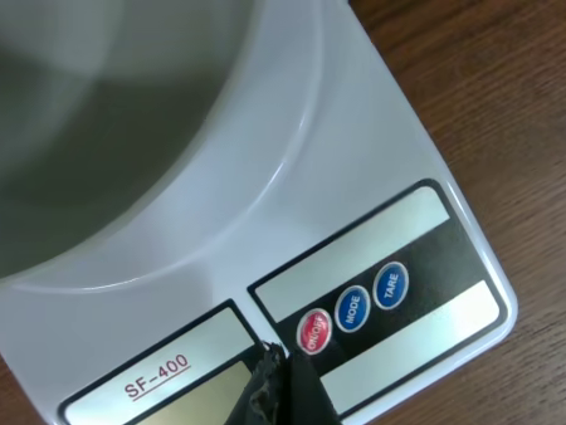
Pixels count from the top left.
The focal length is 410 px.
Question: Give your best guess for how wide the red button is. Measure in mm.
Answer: 11 millimetres

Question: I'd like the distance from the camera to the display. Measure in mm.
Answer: 133 millimetres

